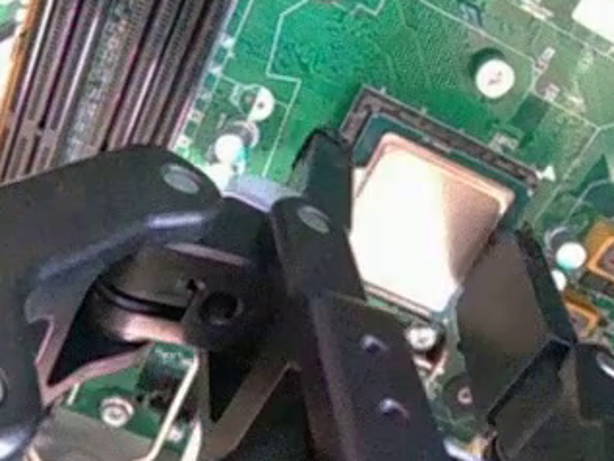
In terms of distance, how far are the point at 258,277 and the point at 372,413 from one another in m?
0.034

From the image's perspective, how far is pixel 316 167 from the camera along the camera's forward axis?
131 mm

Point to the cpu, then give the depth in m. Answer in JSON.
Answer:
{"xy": [421, 206], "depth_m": 0.156}

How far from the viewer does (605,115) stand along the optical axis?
15.2 cm

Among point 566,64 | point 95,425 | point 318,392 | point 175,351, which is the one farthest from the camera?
point 95,425

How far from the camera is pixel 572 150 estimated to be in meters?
0.156

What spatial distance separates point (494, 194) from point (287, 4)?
0.055 meters

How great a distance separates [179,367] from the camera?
0.185 m

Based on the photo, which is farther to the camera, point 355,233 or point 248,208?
point 355,233

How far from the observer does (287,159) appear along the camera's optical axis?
6.33 inches

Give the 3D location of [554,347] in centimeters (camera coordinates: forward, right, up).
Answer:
(12.1, 4.0, -1.9)

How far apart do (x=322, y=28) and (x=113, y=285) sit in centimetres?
6.9

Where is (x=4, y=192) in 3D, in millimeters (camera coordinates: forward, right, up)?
(90, -34, 4)

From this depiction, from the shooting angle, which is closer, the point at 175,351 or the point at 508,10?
the point at 508,10

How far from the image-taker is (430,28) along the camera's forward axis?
5.75 inches

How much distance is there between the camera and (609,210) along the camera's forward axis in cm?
16.1

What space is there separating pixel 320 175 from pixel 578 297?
7.3 centimetres

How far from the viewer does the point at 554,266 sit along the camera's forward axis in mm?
161
